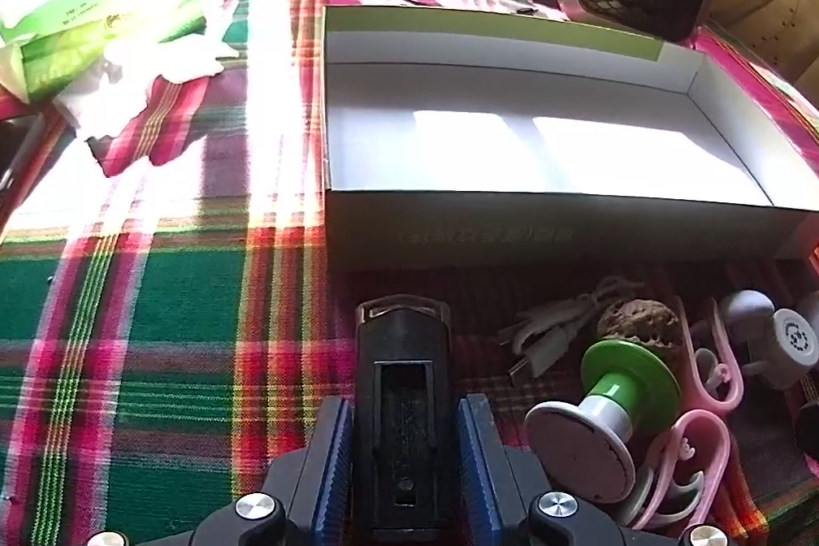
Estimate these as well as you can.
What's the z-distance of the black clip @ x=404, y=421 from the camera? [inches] 4.3
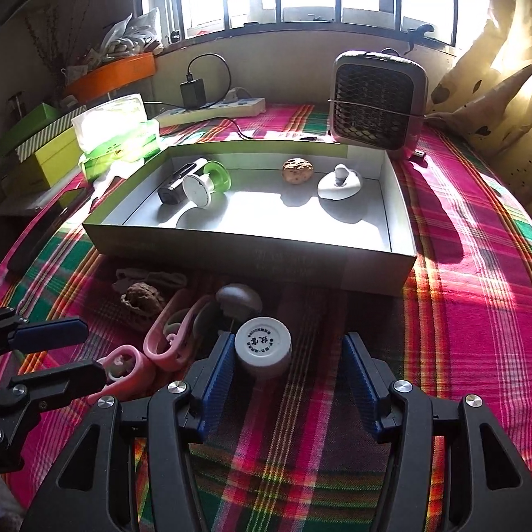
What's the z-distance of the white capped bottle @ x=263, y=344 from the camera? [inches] 4.4
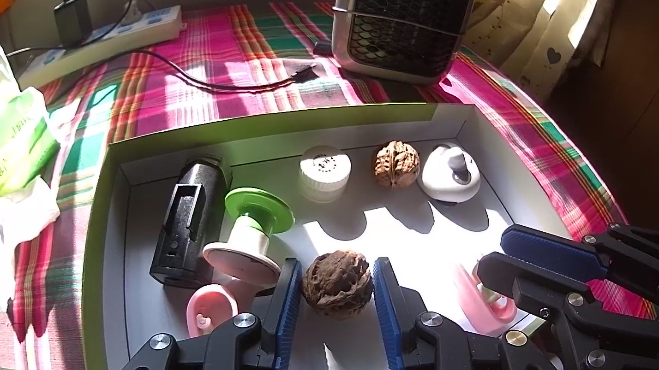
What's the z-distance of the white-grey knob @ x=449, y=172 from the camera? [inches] 6.3
